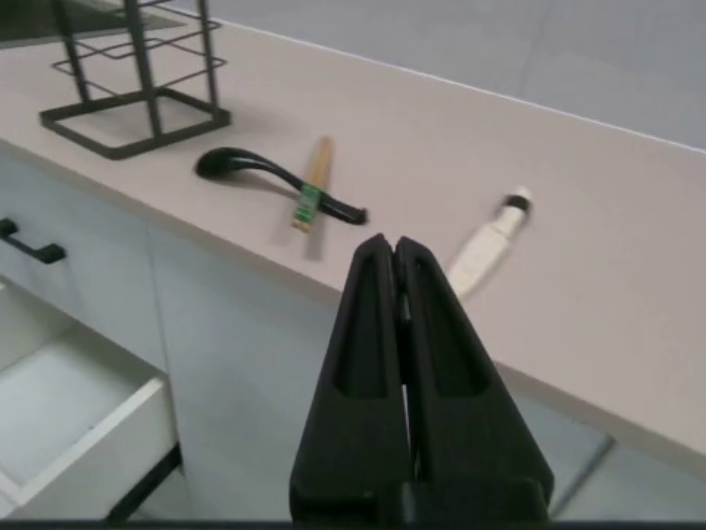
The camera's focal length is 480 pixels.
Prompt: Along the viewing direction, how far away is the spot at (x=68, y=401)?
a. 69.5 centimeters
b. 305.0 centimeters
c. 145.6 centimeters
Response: a. 69.5 centimeters

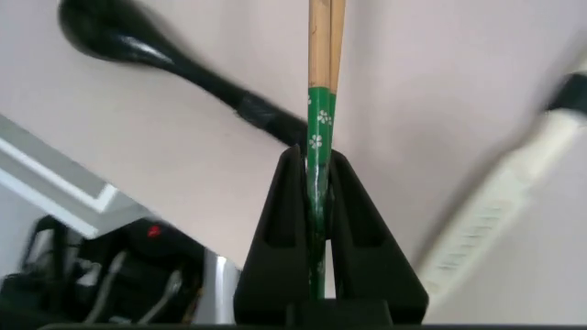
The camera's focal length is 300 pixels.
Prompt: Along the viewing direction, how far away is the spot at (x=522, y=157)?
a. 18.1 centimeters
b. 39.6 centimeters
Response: a. 18.1 centimeters

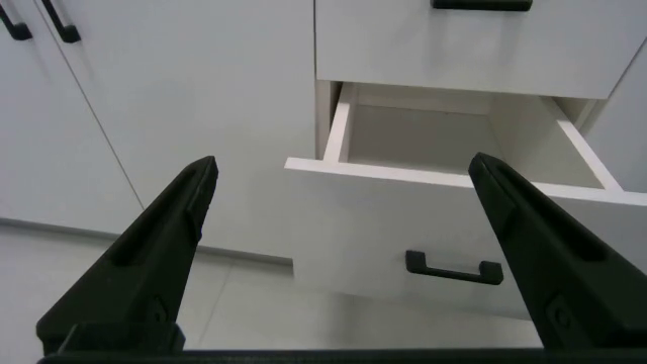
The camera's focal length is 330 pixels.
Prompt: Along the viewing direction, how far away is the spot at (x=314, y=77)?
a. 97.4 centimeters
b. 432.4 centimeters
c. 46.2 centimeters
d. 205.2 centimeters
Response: c. 46.2 centimeters

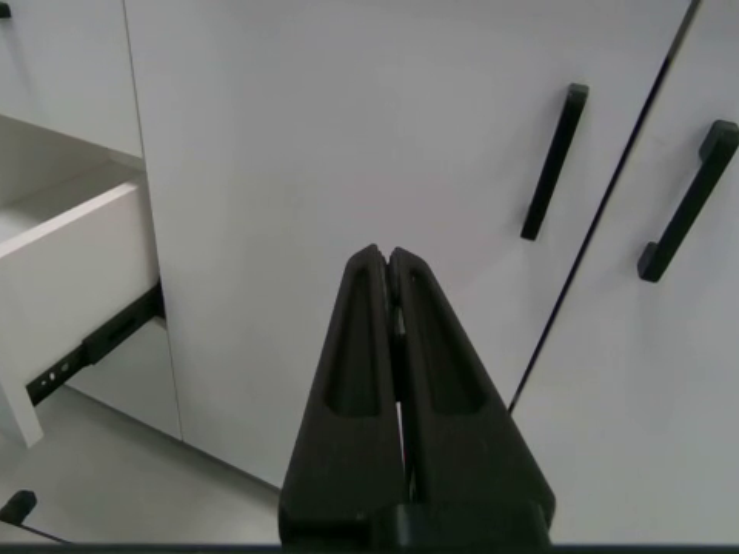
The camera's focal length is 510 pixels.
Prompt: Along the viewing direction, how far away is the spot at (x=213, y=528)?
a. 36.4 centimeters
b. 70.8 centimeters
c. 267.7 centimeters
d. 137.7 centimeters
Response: b. 70.8 centimeters

